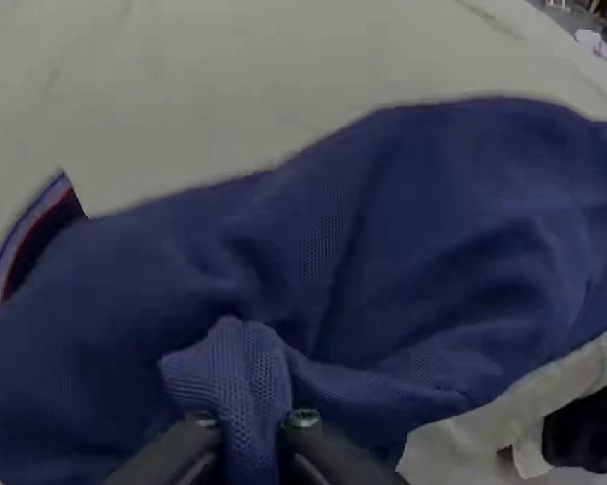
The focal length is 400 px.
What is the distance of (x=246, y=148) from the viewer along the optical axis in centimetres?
24.4

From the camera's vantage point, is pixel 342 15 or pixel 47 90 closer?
pixel 47 90

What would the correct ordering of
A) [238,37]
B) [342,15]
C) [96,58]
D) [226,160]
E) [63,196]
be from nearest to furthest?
[63,196]
[226,160]
[96,58]
[238,37]
[342,15]

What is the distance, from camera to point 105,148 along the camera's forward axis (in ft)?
0.740

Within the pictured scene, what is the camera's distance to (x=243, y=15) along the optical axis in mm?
355

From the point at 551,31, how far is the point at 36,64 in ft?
2.383

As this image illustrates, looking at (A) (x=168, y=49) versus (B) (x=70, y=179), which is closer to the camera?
(B) (x=70, y=179)

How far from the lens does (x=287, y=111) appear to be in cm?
27.2

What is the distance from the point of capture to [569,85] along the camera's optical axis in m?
0.403

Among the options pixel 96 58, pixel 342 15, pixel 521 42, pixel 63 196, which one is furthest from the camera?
pixel 521 42

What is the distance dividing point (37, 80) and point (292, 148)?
0.711ft

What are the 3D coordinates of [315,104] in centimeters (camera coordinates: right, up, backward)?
(1.0, 10.0, -28.1)

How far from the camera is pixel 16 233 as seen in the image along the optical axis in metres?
0.178

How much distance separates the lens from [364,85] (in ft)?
1.009

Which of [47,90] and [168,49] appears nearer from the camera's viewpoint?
[47,90]

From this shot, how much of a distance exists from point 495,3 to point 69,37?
0.636 m

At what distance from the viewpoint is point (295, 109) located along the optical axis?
0.274 meters

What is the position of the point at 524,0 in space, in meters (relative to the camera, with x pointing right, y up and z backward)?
(0.457, 0.467, -0.633)

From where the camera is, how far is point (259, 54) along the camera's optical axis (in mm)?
312

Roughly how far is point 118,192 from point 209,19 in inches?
9.16

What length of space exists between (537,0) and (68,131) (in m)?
3.540

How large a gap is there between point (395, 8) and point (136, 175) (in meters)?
0.387

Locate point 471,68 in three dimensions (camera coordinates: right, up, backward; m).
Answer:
(0.176, 0.173, -0.365)
